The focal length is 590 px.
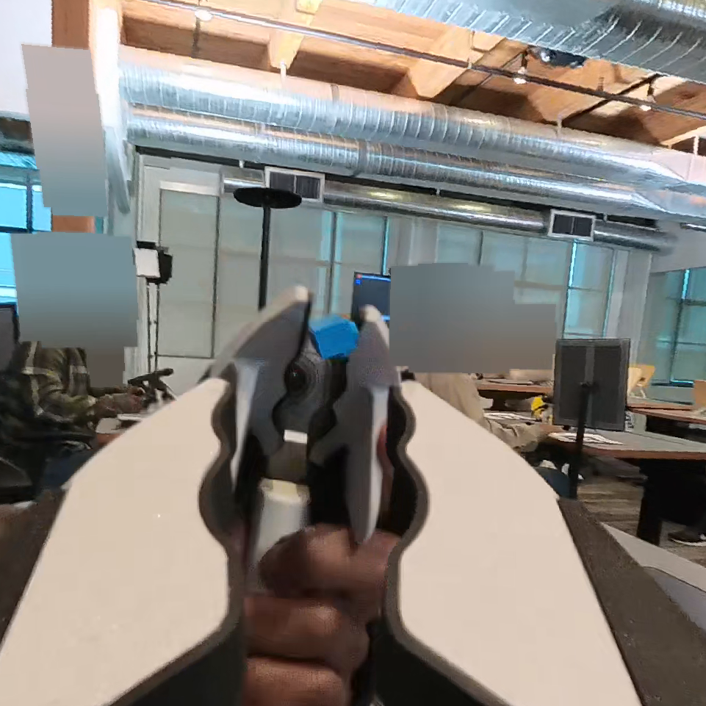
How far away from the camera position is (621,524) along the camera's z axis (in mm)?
3963

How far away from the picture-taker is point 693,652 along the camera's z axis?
0.070 m

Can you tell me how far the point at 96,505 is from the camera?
85 millimetres

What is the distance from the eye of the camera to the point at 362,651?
209 mm

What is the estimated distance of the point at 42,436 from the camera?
6.077 feet

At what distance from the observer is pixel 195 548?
0.258ft

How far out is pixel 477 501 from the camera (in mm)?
92

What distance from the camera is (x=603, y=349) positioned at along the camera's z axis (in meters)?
2.066

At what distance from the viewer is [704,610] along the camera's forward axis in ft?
1.772
